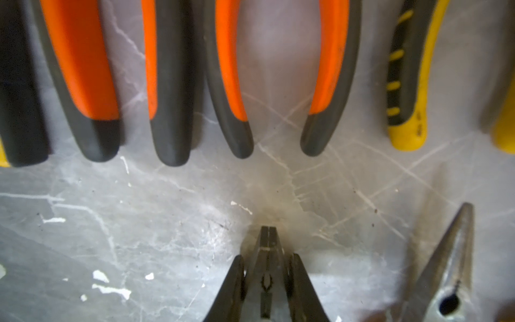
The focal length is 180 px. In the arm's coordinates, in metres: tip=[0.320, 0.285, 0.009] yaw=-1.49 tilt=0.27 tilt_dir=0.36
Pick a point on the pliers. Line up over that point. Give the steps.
Pliers: at (340, 12)
Spot straight below the gripper: (264, 265)
Offset right in the picture: about 0.024 m
Offset up in the picture: about 0.101 m
Picture right, in the arm's axes = (cos(yaw), sin(yaw)) = (cos(-1.49), sin(-1.49)) = (0.081, -0.997)
Picture up, in the arm's axes = (-sin(yaw), cos(yaw)) = (0.997, 0.081)
Move = offset right * picture right + offset up * picture up = 0.024 * (0.081, -0.997) + 0.101 * (0.997, 0.081) = (0.103, -0.016) m
New position = tip + move = (0.320, 0.285) + (0.103, -0.016) = (0.423, 0.269) m
Length of the move = sqrt(0.103^2 + (-0.016)^2) = 0.104 m
Lined up before the move (within 0.02 m)? 0.104 >= 0.02, so no
